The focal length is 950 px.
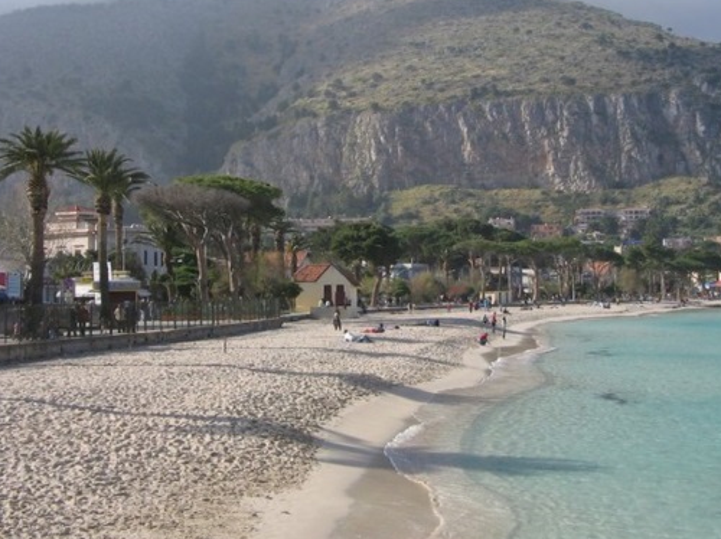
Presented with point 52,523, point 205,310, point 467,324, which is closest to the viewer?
point 52,523

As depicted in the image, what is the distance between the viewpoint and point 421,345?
3884cm

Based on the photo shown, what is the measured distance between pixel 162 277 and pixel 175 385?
43.8m

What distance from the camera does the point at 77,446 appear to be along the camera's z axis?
13078 mm

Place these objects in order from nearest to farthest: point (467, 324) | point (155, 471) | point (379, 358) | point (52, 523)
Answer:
1. point (52, 523)
2. point (155, 471)
3. point (379, 358)
4. point (467, 324)

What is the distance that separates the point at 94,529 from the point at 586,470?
837 centimetres

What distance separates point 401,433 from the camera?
18252 millimetres

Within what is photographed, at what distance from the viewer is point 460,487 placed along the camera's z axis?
13603mm

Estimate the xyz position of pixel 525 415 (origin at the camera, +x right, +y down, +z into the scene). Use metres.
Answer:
(3.72, 3.30, 21.26)

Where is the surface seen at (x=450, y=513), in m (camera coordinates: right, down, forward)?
(1.14, 3.10, 12.02)

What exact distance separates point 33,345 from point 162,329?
1117 centimetres

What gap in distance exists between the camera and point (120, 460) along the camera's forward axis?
1245 centimetres

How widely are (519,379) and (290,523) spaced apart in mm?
19793

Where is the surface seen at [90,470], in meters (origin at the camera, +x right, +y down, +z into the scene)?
(-3.31, 2.47, 11.80)

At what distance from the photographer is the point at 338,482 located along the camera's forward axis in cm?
1324

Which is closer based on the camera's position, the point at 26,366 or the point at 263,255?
the point at 26,366

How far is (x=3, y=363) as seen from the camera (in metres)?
24.9

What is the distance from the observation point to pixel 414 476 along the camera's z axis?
14176mm

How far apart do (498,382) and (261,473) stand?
1667cm

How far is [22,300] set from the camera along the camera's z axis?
40033 millimetres

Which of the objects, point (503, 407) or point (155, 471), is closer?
point (155, 471)

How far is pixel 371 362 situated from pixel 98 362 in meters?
8.29
